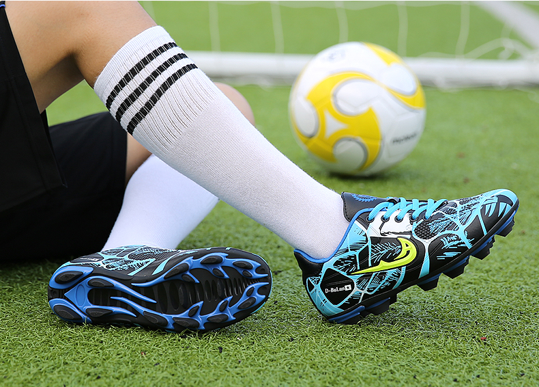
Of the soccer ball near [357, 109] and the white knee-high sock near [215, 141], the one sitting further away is the soccer ball.
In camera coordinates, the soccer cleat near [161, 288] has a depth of 846 millimeters.
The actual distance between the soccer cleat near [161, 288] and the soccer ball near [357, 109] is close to 808 millimeters.
